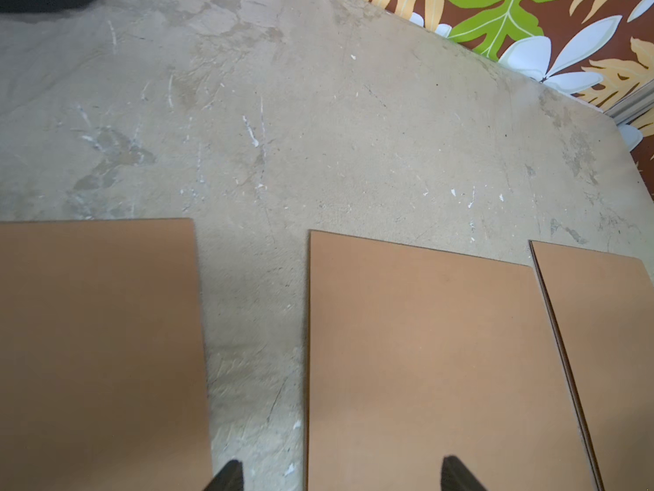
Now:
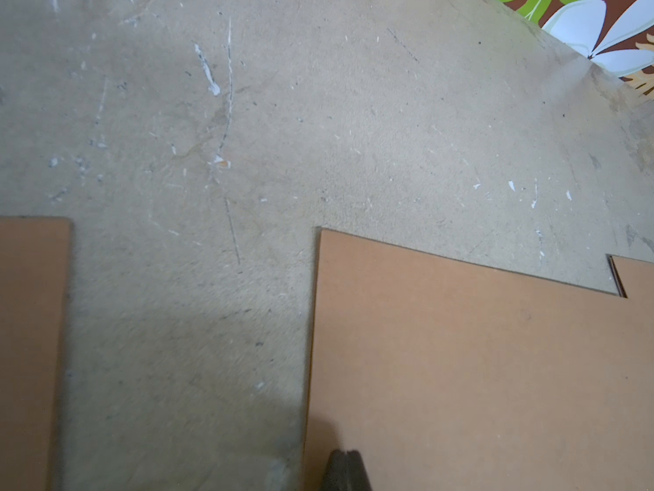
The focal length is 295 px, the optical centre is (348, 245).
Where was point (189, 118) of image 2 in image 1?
[243, 162]
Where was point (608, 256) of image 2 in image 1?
[529, 241]
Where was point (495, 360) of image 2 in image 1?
[431, 305]
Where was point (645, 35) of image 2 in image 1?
[588, 61]
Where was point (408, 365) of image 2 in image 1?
[372, 303]
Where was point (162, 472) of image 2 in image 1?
[244, 341]
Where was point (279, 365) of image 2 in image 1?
[298, 297]
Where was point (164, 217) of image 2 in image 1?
[235, 218]
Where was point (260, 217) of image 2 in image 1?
[285, 217]
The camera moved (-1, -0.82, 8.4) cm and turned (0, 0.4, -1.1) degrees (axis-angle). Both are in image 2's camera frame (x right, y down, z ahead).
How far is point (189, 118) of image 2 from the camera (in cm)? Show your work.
In image 1: (243, 162)
Lens distortion: small, but non-square pixels can throw off triangulation
Estimated depth ≈ 11.2 cm
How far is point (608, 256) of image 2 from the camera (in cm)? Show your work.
In image 1: (529, 241)
Lens distortion: small
With the camera's turn undone = (529, 241) rotated by (0, -0.4, 1.1) degrees = (526, 244)
Parallax in x = 526 - 608 = -82 px
Pixels from centre = 526 - 348 = 178 px
Depth = (focal length · move right - pixels from centre · move ahead) / parallax = (295 · (-1) - 178 · 8.4) / (-82) = (-295 - 1495.2) / (-82) = -1790.2 / (-82) = 21.8 cm
